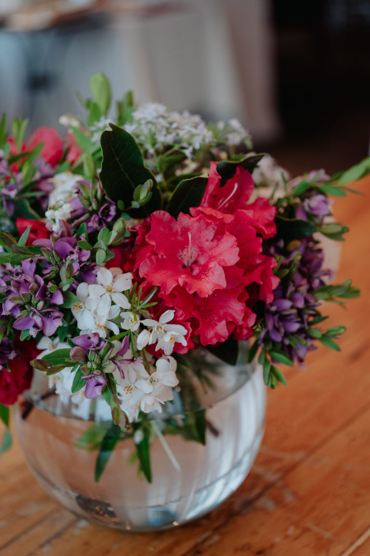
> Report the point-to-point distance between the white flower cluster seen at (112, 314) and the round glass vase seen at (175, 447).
14.4 centimetres
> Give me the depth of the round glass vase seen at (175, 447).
61.8 centimetres
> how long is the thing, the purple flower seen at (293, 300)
7.6 centimetres
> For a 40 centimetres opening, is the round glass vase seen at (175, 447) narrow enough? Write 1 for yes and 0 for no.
1
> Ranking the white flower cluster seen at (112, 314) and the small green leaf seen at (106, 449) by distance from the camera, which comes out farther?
the small green leaf
